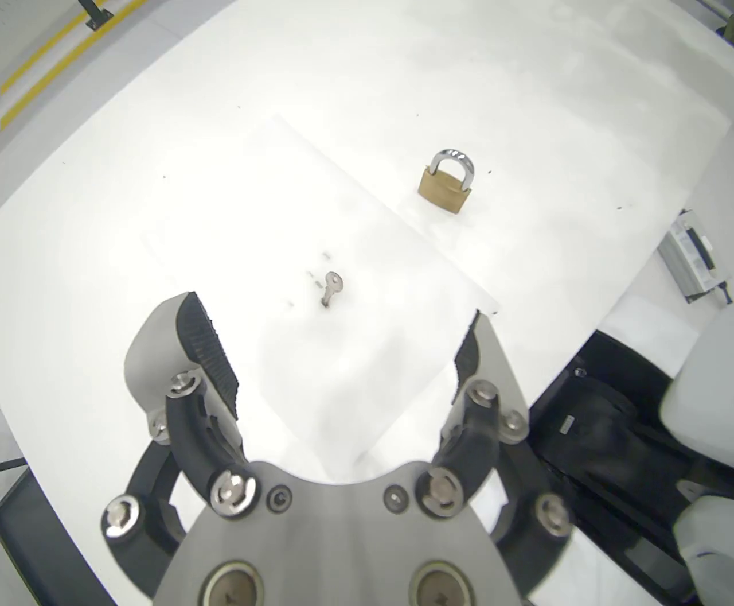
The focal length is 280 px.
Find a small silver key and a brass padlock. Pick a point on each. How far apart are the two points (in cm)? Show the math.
Small silver key: pixel (335, 283), depth ≈ 24.9 cm
Brass padlock: pixel (439, 188), depth ≈ 24.2 cm
Difference in the image plane ≈ 12.6 cm
Depth difference = 24.9 - 24.2 = 0.7 cm
Straight-line distance = √(difference in the image plane² + depth difference²) = √(12.6² + 0.7²) = 12.6 cm
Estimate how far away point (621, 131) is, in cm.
27.0
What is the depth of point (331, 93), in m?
0.30
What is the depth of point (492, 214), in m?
0.26
